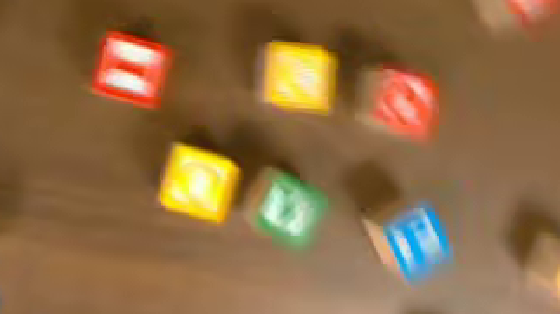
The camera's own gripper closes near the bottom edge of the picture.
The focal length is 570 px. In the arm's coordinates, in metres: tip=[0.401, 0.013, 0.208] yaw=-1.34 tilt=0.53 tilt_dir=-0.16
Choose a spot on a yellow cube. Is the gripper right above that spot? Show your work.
Yellow cube: at (200, 172)
Spot straight below the gripper: (188, 183)
Error right in the image ≈ 0.005 m
Error up in the image ≈ 0.005 m
Image right, in the arm's axes = (cos(yaw), sin(yaw)) = (cos(-1.34), sin(-1.34)) = (0.229, -0.973)
Image up, in the arm's axes = (-sin(yaw), cos(yaw)) = (0.973, 0.229)
Move = error right · image right + error up · image up = 0.005 · (0.229, -0.973) + 0.005 · (0.973, 0.229) = (0.006, -0.004) m
Goal = tip + move = (0.401, 0.013) + (0.006, -0.004) = (0.407, 0.009) m
Distance to move = √(0.006² + (-0.004)²) = 0.007 m
Lined up (within 0.02 m)? 0.007 < 0.02, so yes
